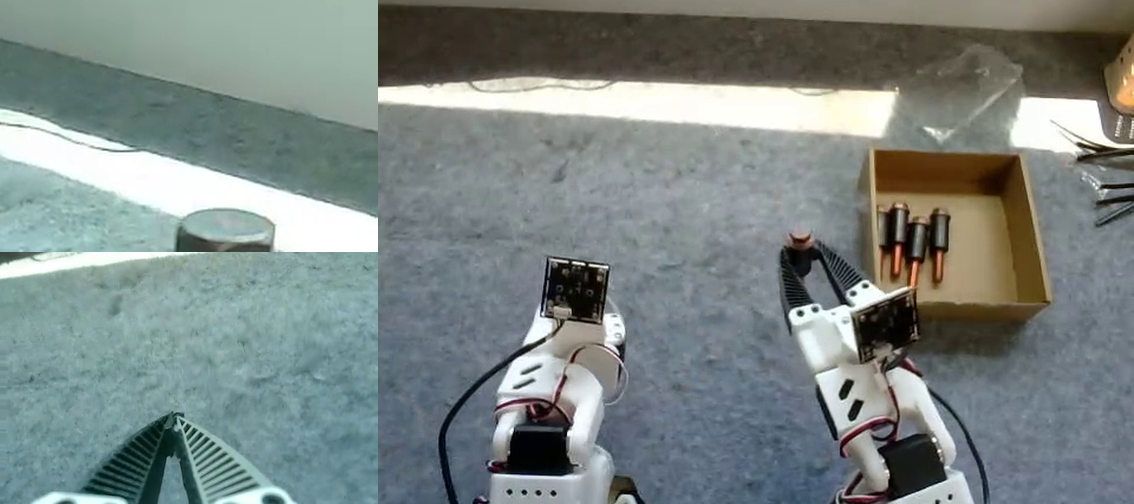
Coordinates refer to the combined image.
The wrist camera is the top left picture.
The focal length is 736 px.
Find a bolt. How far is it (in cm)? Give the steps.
Position in the image: (226, 250)
Edges: (175, 245), (274, 245)
Size in the image = 274 − 175 = 99 px
Physical size ≈ 1.4 cm
Depth = focal length × physical size / size in the image = 736 × 1.4 / 99 = 10.4 cm
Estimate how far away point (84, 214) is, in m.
0.39
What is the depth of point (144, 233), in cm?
37.7
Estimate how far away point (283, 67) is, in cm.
50.2
